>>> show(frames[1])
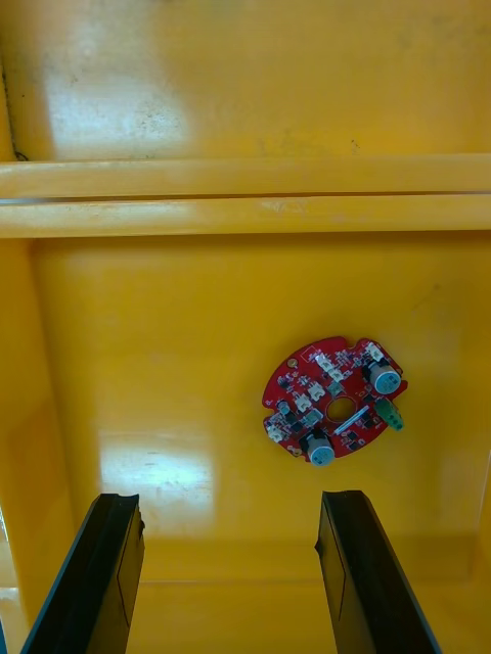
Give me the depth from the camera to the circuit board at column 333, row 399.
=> around 255 mm
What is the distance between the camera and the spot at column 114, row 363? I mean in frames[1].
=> around 261 mm
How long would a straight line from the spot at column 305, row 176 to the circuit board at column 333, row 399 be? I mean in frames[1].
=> around 144 mm
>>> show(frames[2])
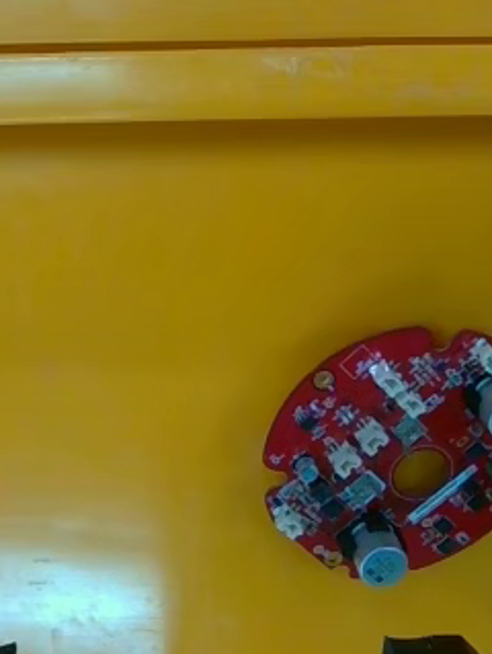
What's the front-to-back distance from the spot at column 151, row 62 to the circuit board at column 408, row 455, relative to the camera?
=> around 96 mm
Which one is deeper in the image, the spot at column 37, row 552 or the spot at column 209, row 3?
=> the spot at column 37, row 552
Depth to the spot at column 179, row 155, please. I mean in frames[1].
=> around 228 mm
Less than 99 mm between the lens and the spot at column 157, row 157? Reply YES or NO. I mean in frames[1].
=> NO
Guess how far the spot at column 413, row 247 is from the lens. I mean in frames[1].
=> around 239 mm
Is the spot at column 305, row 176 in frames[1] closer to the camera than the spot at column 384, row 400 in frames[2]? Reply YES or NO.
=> YES
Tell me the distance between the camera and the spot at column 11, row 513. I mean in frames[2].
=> around 274 mm
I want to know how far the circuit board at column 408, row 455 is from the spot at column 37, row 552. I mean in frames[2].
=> around 130 mm
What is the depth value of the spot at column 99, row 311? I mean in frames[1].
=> around 251 mm
